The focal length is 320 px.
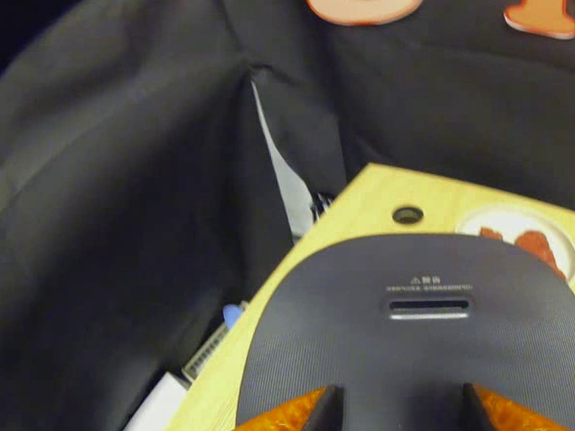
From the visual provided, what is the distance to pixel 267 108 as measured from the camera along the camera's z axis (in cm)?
92.8

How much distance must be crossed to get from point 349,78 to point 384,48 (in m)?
0.14

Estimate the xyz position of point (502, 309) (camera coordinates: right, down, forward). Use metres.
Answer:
(0.122, 0.060, 0.141)

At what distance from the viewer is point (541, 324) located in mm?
124

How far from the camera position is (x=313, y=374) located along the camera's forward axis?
0.15m

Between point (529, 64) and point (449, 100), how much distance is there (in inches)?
7.40

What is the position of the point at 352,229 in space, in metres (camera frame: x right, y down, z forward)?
(0.109, 0.026, 0.518)

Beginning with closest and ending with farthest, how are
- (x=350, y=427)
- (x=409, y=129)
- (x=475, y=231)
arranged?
(x=350, y=427) → (x=475, y=231) → (x=409, y=129)

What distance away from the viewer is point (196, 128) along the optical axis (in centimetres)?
78.0

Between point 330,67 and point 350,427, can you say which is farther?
point 330,67

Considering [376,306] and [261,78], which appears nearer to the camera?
[376,306]

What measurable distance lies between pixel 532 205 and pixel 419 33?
44.4 cm

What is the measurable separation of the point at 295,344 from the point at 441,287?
0.10 m

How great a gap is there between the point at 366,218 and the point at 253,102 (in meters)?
0.61

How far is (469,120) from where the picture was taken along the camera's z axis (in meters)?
0.52

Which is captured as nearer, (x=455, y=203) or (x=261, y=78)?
(x=455, y=203)

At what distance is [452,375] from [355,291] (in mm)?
83

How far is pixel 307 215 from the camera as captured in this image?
127.9cm

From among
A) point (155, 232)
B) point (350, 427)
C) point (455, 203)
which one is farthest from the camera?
point (155, 232)

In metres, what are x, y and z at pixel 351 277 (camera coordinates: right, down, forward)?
(0.041, 0.045, 0.195)

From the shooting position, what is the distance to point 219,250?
3.271 feet

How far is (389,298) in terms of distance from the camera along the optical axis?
172 millimetres

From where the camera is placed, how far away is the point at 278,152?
1.06 metres
